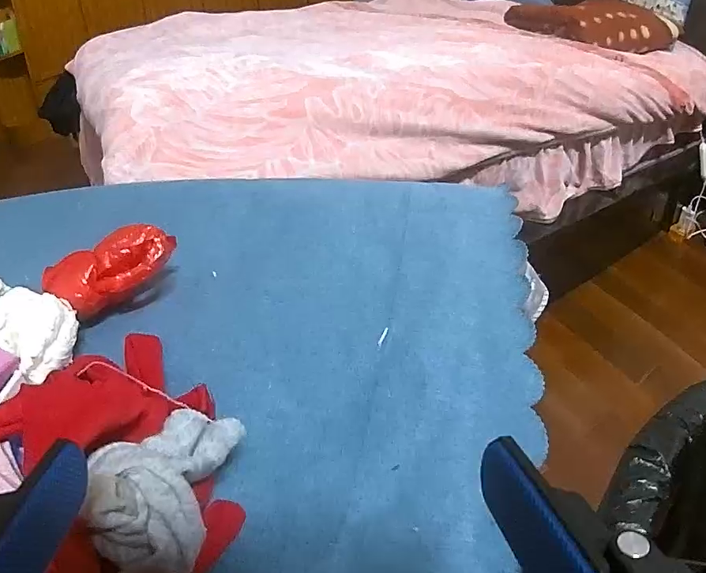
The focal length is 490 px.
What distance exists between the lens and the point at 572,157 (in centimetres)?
85.8

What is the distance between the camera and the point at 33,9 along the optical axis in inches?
79.34

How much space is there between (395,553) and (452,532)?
2.4cm

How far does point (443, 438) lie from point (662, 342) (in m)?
0.994

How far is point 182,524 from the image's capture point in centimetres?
12.1

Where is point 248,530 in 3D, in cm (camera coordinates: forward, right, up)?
(16.9, -3.9, -9.5)

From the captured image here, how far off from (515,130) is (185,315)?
2.095ft

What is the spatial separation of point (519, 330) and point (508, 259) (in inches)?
2.69

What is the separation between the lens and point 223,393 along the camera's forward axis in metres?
0.228

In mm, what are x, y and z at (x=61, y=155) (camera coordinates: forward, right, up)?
(2169, -1515, 722)

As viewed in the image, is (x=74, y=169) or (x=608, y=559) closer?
(x=608, y=559)

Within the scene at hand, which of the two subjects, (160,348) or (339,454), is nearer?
(339,454)

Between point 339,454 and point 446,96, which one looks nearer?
point 339,454

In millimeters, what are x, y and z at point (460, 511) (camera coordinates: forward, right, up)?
(176, 45, -89)

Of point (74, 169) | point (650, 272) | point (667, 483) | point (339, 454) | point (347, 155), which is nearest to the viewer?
point (667, 483)

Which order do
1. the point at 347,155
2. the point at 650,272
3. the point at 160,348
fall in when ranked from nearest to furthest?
the point at 160,348 < the point at 347,155 < the point at 650,272

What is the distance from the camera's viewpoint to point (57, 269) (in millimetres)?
261

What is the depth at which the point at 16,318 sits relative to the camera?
21.6 cm

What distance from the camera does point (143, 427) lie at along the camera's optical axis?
0.171 metres

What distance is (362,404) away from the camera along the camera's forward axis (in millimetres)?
222

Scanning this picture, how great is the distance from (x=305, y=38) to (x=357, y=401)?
102.3cm

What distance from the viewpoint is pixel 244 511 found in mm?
176

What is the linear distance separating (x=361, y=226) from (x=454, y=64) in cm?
54.1
